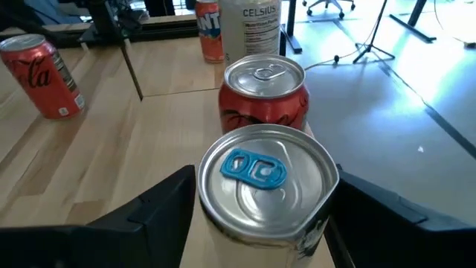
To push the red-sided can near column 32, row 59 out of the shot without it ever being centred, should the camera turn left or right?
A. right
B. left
A
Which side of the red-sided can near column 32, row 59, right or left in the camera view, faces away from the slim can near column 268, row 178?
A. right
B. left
B
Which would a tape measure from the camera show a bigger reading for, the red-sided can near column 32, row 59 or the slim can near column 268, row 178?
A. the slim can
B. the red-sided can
B
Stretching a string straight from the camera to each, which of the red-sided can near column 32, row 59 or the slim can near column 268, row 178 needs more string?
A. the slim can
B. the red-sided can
B
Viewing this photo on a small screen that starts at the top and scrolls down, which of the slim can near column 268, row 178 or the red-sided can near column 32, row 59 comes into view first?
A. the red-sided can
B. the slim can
A
